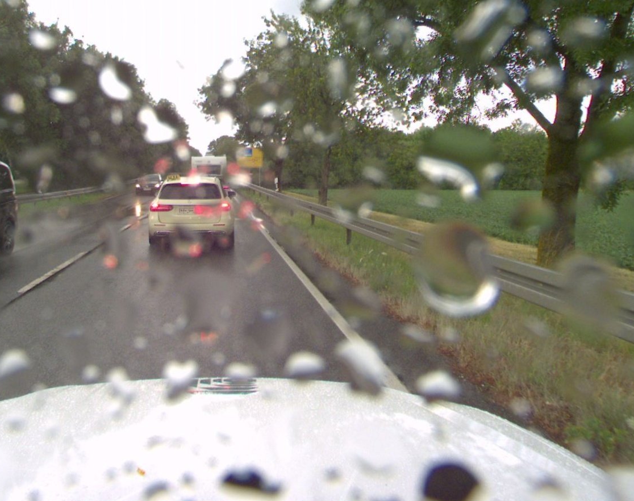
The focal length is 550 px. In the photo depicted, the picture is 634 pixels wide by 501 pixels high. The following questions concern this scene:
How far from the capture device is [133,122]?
52.2 m

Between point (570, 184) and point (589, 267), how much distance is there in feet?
23.9

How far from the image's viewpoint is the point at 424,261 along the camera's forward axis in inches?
302

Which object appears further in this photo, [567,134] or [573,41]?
[567,134]

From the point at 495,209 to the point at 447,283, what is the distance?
35214mm

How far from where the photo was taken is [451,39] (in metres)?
8.25

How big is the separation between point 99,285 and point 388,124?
70.1ft

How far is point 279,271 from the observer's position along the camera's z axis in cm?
875

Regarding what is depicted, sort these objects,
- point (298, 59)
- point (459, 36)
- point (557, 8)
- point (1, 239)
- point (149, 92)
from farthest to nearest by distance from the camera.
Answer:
point (149, 92) > point (298, 59) > point (1, 239) > point (459, 36) > point (557, 8)

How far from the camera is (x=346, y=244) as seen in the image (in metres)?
11.3

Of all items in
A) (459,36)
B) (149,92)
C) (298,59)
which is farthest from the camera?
(149,92)

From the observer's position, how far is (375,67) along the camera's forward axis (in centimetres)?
1502

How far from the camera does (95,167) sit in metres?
40.0

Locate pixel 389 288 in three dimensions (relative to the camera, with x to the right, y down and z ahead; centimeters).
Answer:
(81, 44, 736)

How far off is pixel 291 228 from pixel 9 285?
8.19 m

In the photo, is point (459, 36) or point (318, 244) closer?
point (459, 36)

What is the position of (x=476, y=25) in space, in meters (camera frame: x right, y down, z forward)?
(1.96, -2.84, 7.22)

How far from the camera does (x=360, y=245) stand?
11.4m

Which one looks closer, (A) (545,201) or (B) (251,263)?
(B) (251,263)

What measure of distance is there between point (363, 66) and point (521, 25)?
655cm

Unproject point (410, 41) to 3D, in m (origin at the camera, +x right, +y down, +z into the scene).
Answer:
(2.11, -4.88, 13.20)

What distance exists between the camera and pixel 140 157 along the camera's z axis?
193 feet

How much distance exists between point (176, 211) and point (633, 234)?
21.0m
